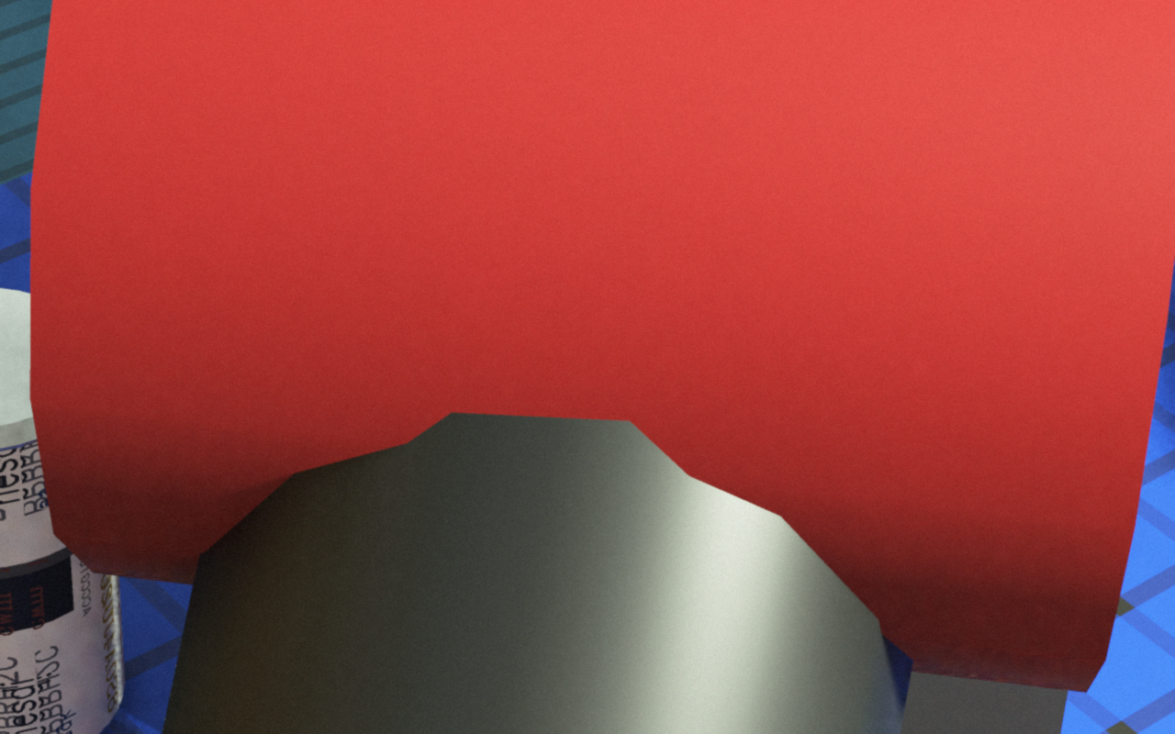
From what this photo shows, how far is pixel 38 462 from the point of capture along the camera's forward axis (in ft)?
2.981

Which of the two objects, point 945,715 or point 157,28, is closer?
point 157,28

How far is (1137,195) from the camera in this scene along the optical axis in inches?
13.34

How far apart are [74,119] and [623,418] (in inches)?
2.38

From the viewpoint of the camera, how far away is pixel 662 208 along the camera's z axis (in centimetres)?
34.2

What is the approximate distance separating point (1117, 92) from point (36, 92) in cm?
208.6

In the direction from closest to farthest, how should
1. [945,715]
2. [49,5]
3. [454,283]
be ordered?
[454,283]
[945,715]
[49,5]

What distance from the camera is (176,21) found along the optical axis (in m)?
0.346

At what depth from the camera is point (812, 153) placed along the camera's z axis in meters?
0.341

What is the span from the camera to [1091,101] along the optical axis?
339 mm

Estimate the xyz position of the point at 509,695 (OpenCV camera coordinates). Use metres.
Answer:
(-0.008, 0.032, 0.347)

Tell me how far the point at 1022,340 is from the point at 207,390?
80mm

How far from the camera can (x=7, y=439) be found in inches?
35.48

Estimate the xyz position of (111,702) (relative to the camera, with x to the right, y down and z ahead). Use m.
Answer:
(-0.130, 0.092, 0.984)

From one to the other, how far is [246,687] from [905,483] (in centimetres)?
6.9

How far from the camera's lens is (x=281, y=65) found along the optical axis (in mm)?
345

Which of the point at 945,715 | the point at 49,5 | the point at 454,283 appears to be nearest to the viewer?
the point at 454,283

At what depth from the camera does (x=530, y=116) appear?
0.343 m

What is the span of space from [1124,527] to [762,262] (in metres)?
0.044

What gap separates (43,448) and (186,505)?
0.016m

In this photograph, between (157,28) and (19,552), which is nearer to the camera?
(157,28)

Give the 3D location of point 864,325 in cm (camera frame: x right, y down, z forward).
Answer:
(2.6, -0.4, 34.3)

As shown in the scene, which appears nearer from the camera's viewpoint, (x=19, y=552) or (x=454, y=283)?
(x=454, y=283)
